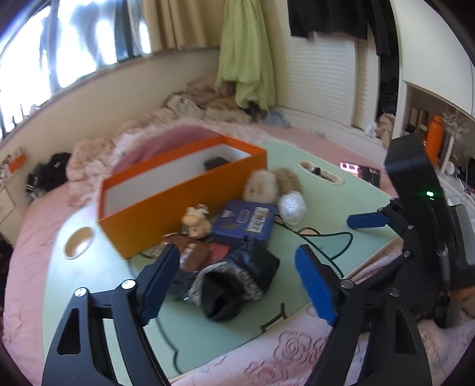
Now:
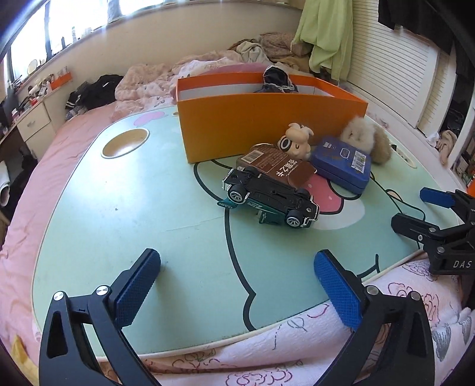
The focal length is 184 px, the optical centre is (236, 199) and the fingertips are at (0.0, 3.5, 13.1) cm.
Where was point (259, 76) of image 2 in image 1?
[170, 153]
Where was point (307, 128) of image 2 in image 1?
[200, 209]
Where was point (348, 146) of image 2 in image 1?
[249, 205]
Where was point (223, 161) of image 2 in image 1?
[147, 252]
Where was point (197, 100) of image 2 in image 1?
[110, 218]
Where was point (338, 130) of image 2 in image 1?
[240, 191]
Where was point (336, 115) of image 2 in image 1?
[233, 179]
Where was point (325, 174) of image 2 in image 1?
[226, 243]
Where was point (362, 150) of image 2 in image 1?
[265, 202]
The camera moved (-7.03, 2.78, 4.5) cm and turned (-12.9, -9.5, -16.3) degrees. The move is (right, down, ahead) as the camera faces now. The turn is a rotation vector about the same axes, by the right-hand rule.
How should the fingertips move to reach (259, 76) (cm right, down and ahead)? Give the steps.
In image 1: (170, 153)
Lens distortion: too large to triangulate
Depth by eye ≈ 23.3 cm
Right of the camera ≈ 3.5 cm
Down from the camera ≈ -18.9 cm
From the fingertips = (right, down, depth) - fingertips = (3.5, -18.9, 23.3) - (0.0, 3.5, 13.1) = (3.5, -22.4, 10.2) cm
Is that point where the fingertips would close? no
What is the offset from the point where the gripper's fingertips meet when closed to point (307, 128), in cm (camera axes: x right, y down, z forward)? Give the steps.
In image 1: (200, 209)
Lens distortion: too large to triangulate
Depth by eye ≈ 16.0 cm
Right of the camera ≈ 6.9 cm
Down from the camera ≈ -7.0 cm
From the fingertips = (right, down, depth) - fingertips = (6.9, -7.0, 16.0) - (0.0, 3.5, 13.1) = (6.9, -10.5, 2.9) cm
Is that point where the fingertips would close? no
